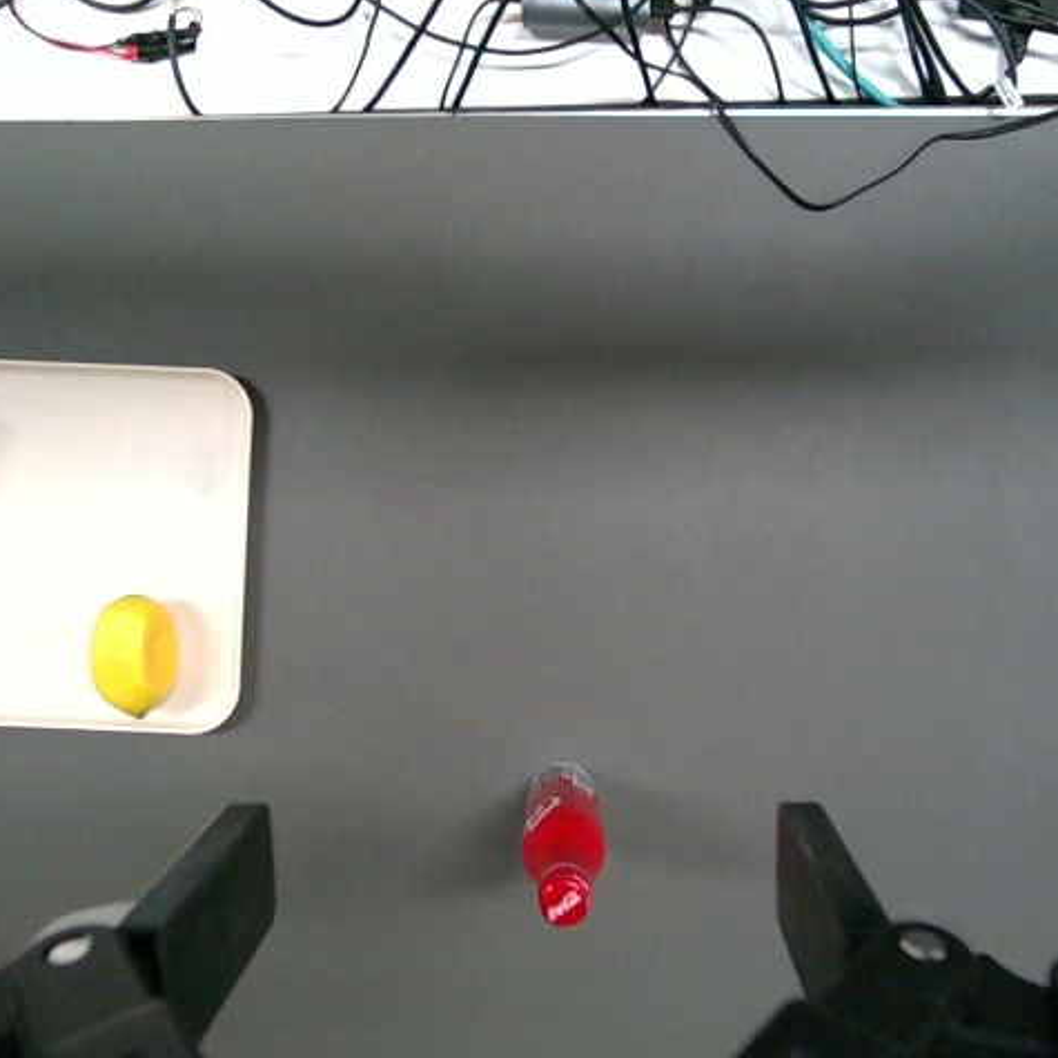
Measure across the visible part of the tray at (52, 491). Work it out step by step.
True size ≈ 27.1 cm
Opposite edges: (36, 728), (50, 363)
Apparent size = √((50 − 36)² + (728 − 363)²) = 365 px
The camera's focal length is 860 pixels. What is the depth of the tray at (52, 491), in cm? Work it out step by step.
Distance from the camera = focal length × true size / apparent size = 860 × 27.1 / 365 = 63.9 cm
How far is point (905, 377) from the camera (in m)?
0.652
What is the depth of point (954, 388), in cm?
65.3
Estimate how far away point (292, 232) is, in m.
0.642
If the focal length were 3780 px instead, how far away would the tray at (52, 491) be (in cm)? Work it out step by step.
Distance from the camera = focal length × true size / apparent size = 3780 × 27.1 / 365 = 280.7 cm
